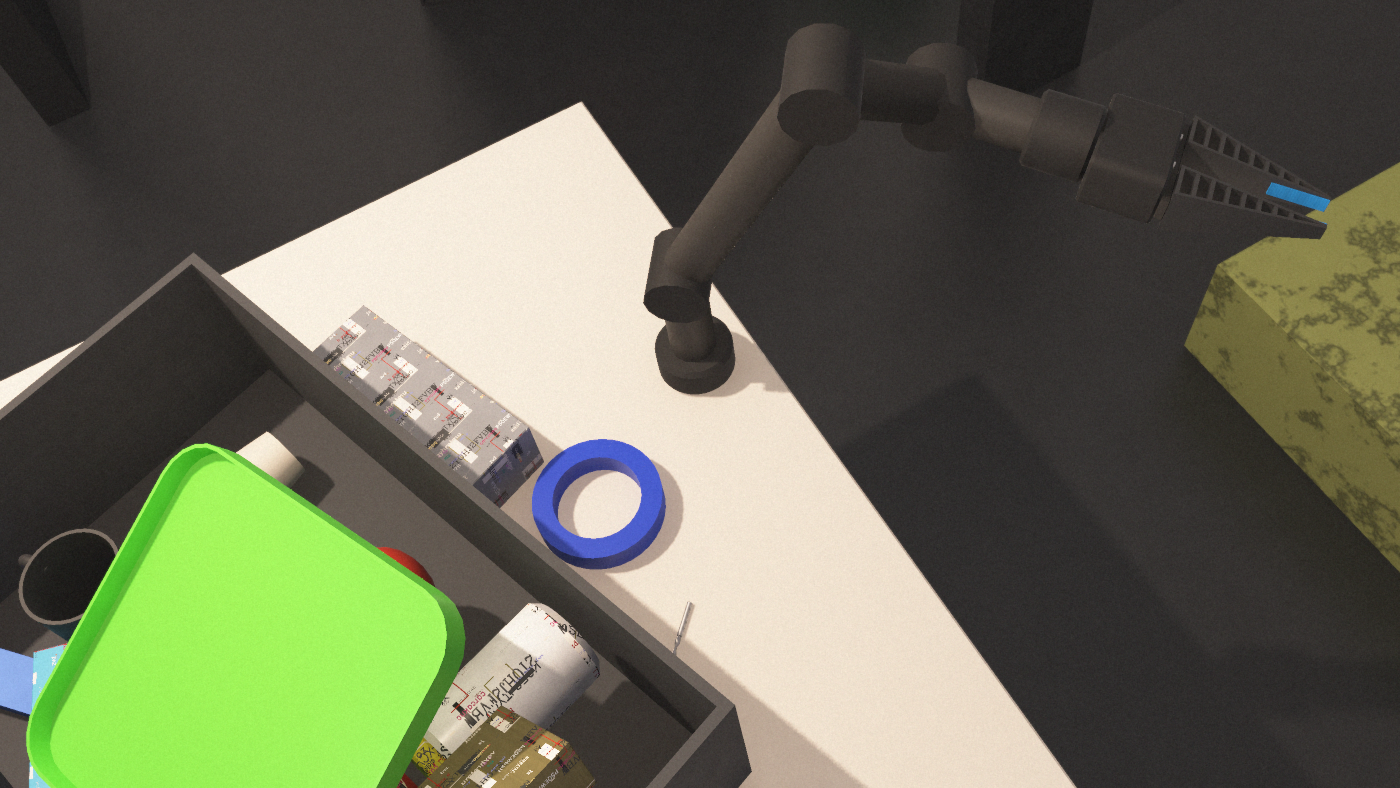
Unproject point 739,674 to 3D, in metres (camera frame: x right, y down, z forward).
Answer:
(0.031, 0.222, 1.014)

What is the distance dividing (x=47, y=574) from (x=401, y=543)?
0.905 ft

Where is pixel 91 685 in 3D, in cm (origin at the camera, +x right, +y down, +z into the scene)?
(-43.4, 20.8, 91.2)

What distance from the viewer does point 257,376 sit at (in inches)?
47.26

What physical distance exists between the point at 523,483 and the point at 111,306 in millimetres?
1615

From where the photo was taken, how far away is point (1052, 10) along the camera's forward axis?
2.28 m

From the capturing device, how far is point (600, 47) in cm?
262.2

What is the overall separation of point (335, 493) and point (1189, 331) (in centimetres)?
153.9

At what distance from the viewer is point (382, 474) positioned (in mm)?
1136

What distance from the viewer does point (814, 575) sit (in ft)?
3.45

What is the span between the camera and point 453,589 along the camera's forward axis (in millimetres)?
1073

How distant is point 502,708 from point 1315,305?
1487 millimetres

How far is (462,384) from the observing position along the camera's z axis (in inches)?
43.41

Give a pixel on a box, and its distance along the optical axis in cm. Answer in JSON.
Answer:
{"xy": [434, 405], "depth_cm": 109.4}

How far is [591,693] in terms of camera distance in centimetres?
101.5

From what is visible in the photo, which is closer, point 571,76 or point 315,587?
point 315,587

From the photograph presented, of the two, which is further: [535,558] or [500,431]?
[500,431]
